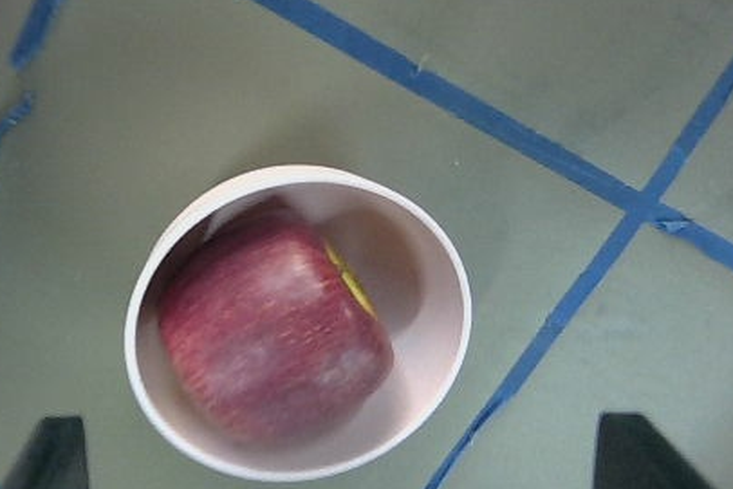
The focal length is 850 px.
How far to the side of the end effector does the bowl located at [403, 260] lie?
Right 33 mm
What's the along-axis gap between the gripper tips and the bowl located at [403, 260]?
162 mm
